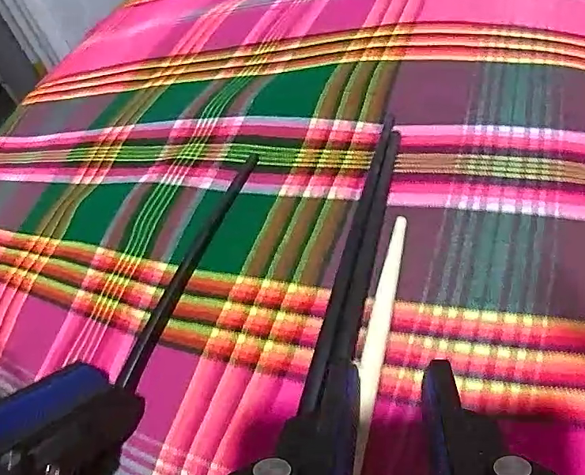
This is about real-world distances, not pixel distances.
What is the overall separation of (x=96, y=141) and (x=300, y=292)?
17.7cm

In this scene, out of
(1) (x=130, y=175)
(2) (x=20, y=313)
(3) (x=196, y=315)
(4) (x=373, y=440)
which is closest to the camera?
(4) (x=373, y=440)

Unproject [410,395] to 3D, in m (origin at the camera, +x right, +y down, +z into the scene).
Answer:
(0.030, 0.042, 0.122)

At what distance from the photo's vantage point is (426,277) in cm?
14.1

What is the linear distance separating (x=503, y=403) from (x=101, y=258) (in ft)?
0.546

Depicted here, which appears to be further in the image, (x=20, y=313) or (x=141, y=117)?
(x=141, y=117)

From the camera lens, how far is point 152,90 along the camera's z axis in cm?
27.7

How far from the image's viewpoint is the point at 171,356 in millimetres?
158

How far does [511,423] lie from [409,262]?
0.058m

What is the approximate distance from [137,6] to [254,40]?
216 millimetres

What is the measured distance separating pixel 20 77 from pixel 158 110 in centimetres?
188.1

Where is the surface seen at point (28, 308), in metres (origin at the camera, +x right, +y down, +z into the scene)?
(-0.124, 0.031, 0.201)

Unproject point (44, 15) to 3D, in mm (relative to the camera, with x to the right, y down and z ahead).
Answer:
(-656, -555, 1035)

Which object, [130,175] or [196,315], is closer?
[196,315]

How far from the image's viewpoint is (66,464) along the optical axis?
0.389 ft

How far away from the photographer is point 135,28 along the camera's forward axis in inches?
14.39

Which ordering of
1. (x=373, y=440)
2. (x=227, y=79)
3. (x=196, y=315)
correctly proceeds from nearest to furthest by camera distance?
(x=373, y=440), (x=196, y=315), (x=227, y=79)

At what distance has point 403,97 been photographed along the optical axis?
191 millimetres

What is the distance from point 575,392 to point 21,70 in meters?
2.047

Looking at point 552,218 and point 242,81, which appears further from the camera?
point 242,81

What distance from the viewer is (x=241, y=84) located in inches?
9.46

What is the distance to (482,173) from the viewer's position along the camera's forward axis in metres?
0.156

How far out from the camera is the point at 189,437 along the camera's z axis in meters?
0.138
